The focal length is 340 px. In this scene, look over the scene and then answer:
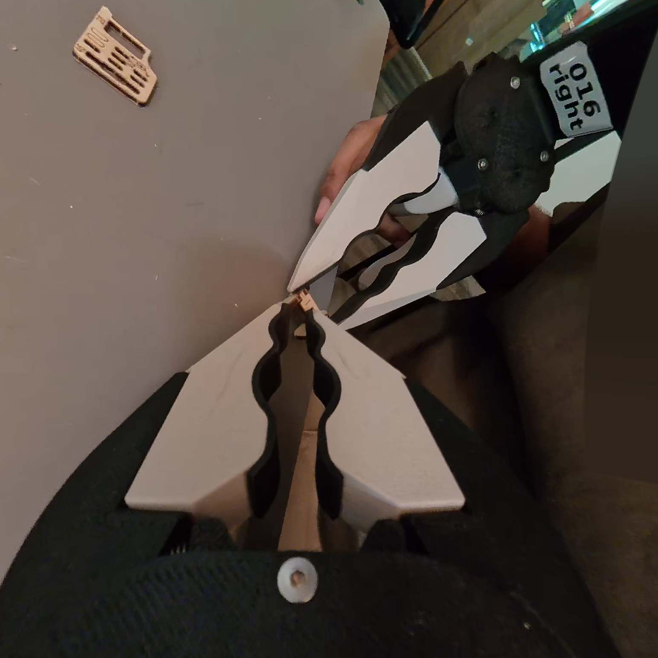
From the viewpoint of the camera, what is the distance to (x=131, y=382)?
0.369 feet

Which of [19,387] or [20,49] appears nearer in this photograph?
[19,387]

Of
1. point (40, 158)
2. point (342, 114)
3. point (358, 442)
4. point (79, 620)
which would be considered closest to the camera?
point (79, 620)

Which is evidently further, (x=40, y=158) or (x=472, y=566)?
(x=40, y=158)

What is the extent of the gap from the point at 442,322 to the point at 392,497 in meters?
0.221

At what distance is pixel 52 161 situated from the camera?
117 mm

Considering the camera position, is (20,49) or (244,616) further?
(20,49)

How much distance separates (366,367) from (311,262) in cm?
7.9

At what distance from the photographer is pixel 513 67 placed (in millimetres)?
183

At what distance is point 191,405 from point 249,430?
17 millimetres

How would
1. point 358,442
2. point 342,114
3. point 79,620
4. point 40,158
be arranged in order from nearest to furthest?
1. point 79,620
2. point 358,442
3. point 40,158
4. point 342,114

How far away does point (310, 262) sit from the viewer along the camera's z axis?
0.538 feet

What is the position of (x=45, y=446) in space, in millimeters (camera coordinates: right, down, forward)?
(-81, 33, 90)

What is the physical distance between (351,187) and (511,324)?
0.146 m

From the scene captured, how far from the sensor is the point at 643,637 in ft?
0.409

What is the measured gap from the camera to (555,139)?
7.83 inches

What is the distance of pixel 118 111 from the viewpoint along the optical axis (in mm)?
143

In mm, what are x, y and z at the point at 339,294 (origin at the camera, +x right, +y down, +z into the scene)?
(6, -21, 219)

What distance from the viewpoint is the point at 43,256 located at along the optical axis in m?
0.105

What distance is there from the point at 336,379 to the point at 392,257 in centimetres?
13.5

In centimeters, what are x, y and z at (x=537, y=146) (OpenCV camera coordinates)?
(10.8, -9.5, 19.5)

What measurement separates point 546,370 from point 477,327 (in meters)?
0.073

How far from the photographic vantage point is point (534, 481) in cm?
17.5
